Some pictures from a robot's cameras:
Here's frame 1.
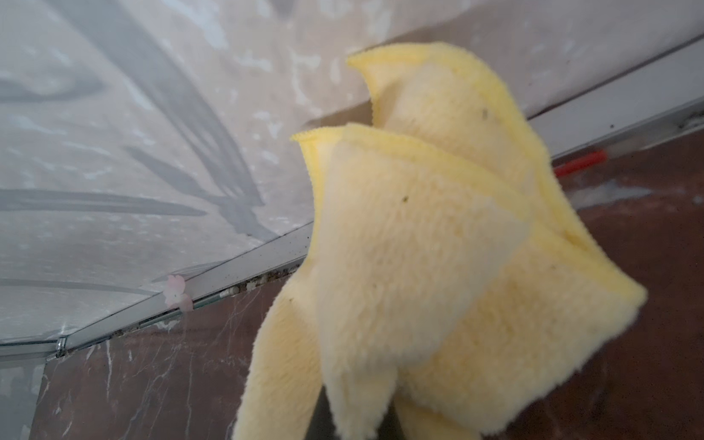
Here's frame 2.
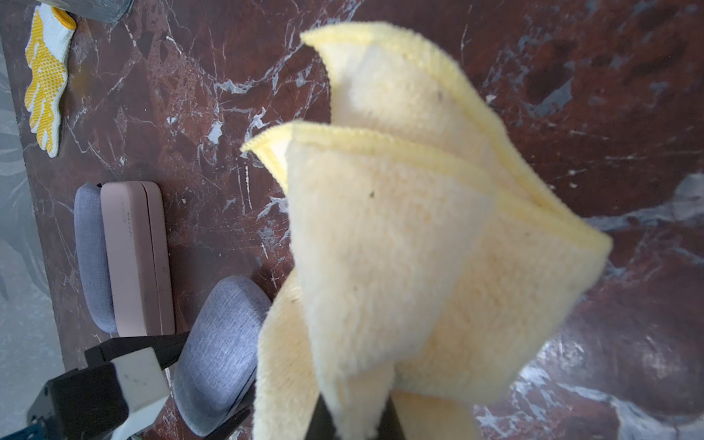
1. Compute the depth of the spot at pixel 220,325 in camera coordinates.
21.7 centimeters.
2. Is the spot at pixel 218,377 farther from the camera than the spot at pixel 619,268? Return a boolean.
True
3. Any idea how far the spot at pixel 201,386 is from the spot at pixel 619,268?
About 27.7 centimeters, straight-line.
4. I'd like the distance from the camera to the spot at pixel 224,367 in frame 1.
Roughly 20.2 centimeters from the viewpoint.
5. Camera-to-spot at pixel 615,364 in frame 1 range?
It's roughly 8.9 centimeters from the lens.
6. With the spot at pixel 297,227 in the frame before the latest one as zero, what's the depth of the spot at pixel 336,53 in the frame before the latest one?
Just about -11.2 centimeters.
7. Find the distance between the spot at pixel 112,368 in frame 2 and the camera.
Maybe 15.3 centimeters.
